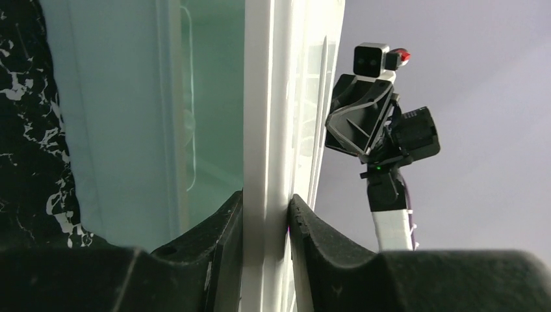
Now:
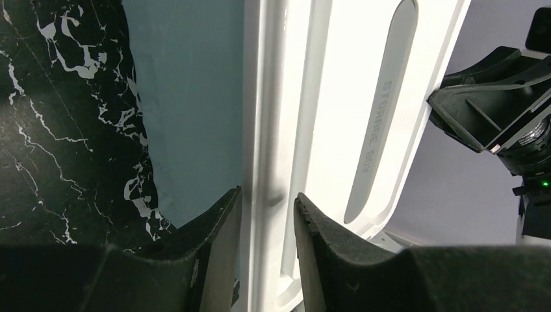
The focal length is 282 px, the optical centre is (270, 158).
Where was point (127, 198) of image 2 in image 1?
[49, 213]
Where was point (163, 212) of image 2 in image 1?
[85, 227]
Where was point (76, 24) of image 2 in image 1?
[7, 55]
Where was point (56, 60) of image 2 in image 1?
out of view
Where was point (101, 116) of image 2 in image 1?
[26, 133]
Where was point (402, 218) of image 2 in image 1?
hidden
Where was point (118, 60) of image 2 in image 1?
[43, 86]
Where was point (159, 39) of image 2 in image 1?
[87, 68]
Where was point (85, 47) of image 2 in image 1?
[13, 73]
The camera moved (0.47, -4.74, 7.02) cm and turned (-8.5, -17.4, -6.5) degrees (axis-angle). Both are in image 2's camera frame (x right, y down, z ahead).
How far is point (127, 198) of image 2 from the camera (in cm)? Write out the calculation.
Same point in image 1: (49, 213)
Lens distortion: small
With the camera's turn undone = (49, 213) rotated by (8.5, 17.4, 6.5) degrees = (163, 148)
Shift in y = 148 - 198 = -50 px
Pixels from centre = 148 - 158 = -10 px
Depth = (focal length * move down - pixels from centre * move ahead) / shift = (282 * (-4.74) - (-10) * 7.02) / (-50) = (-1336.68 - (-70.2)) / (-50) = -1266.48 / (-50) = 25.3 cm
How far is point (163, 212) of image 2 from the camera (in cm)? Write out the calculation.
Same point in image 1: (85, 227)
Lens distortion: small
With the camera's turn undone = (85, 227) rotated by (8.5, 17.4, 6.5) degrees = (189, 164)
Shift in y = 164 - 212 = -48 px
Pixels from centre = 164 - 158 = 6 px
Depth = (focal length * move down - pixels from centre * move ahead) / shift = (282 * (-4.74) - 6 * 7.02) / (-48) = (-1336.68 - 42.12) / (-48) = -1378.8 / (-48) = 28.7 cm
